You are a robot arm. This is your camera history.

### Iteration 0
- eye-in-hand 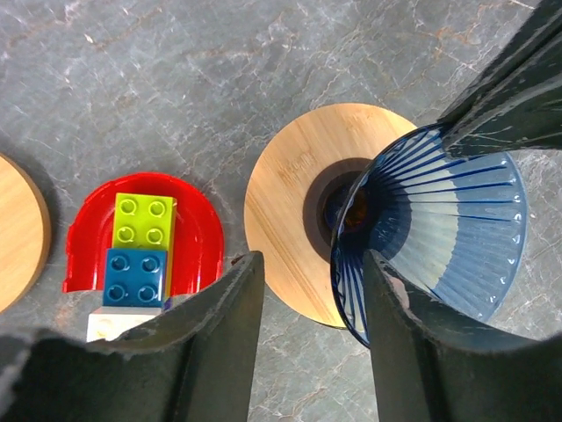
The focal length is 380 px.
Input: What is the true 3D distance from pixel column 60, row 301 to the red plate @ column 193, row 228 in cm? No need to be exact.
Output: Roughly 11 cm in a straight line.
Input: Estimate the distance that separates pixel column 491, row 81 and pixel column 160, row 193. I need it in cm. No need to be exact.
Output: I'd say 20 cm.
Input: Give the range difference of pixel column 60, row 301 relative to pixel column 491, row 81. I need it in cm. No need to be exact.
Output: 16 cm.
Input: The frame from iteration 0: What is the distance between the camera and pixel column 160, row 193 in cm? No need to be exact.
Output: The depth is 26 cm.

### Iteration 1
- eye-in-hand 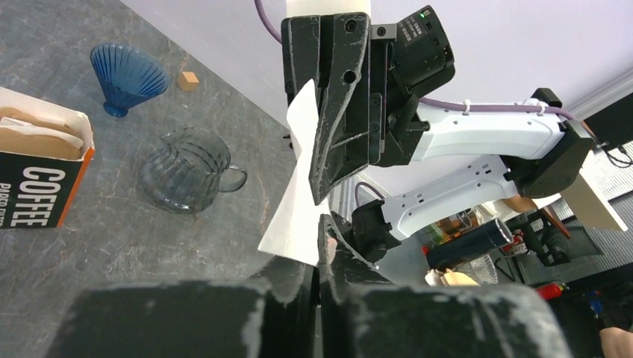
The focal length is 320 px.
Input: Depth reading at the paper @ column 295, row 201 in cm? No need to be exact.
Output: Somewhere near 14 cm.
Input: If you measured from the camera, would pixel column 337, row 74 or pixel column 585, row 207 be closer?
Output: Pixel column 337, row 74 sits closer.
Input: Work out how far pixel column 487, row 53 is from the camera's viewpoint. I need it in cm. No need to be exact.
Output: 65 cm.
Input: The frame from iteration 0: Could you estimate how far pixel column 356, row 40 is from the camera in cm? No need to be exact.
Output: Estimated at 30 cm.
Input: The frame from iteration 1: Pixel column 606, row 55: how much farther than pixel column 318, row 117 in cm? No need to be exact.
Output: I'd say 45 cm.
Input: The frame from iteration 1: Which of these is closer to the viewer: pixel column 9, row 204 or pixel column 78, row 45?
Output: Should be pixel column 9, row 204.
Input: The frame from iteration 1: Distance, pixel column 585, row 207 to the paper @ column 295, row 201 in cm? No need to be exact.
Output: 103 cm or so.
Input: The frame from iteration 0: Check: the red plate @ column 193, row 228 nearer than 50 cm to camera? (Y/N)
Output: Y
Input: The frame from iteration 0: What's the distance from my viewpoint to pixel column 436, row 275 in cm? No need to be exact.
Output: 18 cm from the camera.
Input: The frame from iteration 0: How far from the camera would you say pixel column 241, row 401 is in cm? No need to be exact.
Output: It's about 9 cm away.
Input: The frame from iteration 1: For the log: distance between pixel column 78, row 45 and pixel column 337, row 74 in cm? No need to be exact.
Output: Close to 51 cm.
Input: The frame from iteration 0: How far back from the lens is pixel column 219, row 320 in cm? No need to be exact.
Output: 8 cm from the camera.
